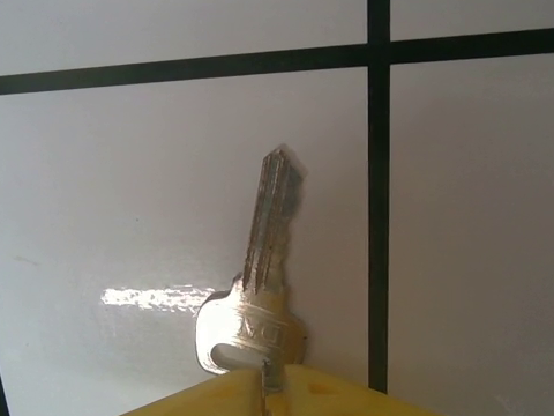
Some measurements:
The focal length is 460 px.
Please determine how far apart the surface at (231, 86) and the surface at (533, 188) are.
Roughly 6 cm.

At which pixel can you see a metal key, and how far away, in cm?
(264, 274), 10 cm

